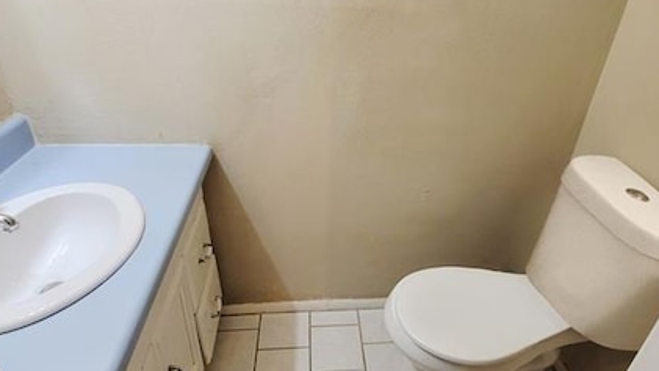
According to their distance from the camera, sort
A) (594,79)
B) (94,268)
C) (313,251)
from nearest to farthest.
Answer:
1. (94,268)
2. (594,79)
3. (313,251)

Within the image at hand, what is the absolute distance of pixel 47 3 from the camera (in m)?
1.11

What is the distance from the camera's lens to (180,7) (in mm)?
1130

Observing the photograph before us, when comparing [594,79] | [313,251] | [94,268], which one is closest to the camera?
[94,268]

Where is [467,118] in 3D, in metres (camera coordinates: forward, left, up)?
(1.33, -0.45, 0.22)

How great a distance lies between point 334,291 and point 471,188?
2.29 feet

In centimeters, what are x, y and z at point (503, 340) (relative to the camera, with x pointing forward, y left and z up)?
(115, -49, -43)

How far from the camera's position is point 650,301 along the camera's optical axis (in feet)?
3.14

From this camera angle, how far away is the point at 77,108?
4.17 feet

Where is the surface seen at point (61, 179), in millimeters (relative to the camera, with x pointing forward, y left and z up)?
(1169, 732, 19)

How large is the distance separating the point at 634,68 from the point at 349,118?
83 cm

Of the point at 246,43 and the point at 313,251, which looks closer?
the point at 246,43

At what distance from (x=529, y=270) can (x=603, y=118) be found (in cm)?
53

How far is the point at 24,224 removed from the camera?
103 centimetres

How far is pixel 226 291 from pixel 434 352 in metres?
0.92

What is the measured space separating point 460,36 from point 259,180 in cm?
80

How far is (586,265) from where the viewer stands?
3.56 ft

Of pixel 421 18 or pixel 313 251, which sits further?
pixel 313 251

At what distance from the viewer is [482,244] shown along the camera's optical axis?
161cm

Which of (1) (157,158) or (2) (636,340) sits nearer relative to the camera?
(2) (636,340)

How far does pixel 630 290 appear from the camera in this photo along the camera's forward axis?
98cm

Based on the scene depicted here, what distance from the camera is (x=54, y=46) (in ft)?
3.85

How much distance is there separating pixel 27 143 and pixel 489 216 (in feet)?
5.08
